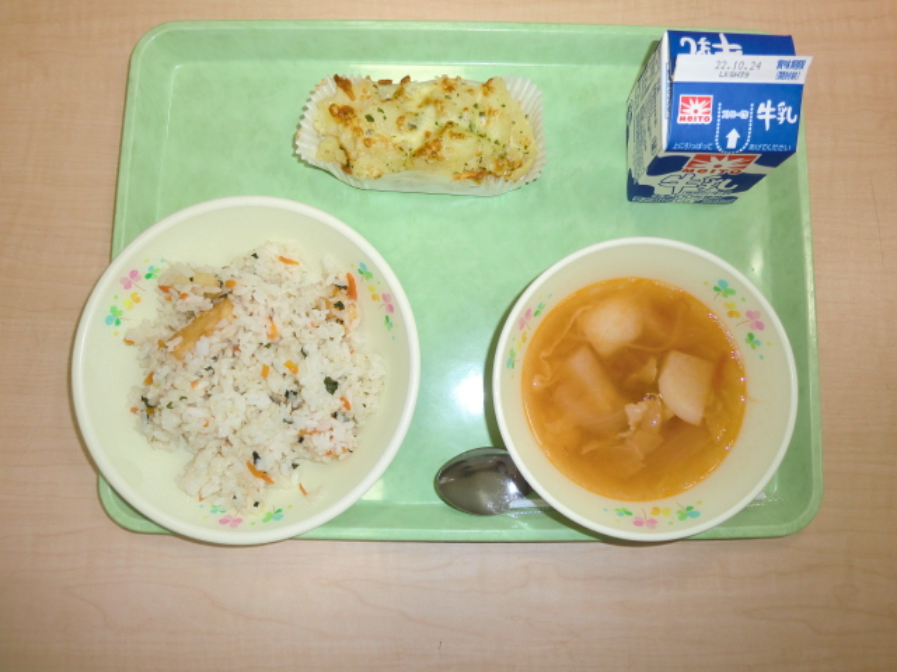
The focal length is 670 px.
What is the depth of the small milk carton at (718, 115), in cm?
32.5
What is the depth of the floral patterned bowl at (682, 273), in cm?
32.6
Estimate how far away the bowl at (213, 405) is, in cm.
33.3
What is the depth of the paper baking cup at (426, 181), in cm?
35.5
